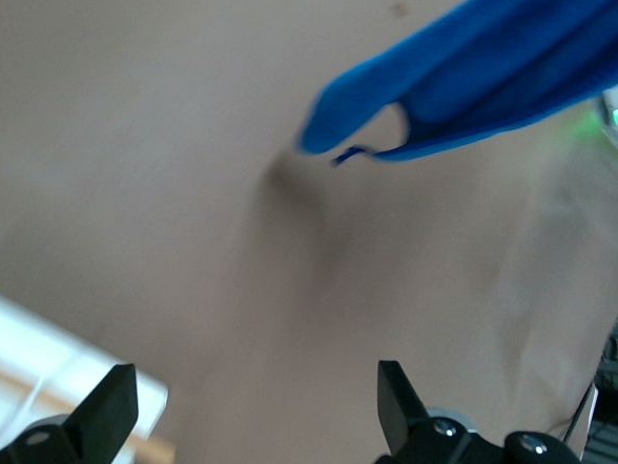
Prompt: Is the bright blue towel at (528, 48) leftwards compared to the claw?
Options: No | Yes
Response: No

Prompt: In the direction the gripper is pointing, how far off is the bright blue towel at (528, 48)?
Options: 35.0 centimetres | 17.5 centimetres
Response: 17.5 centimetres

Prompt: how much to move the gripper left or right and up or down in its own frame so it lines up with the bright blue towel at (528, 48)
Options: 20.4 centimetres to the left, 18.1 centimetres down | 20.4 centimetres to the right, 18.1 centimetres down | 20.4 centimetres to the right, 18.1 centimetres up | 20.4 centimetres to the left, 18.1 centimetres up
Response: 20.4 centimetres to the right, 18.1 centimetres up

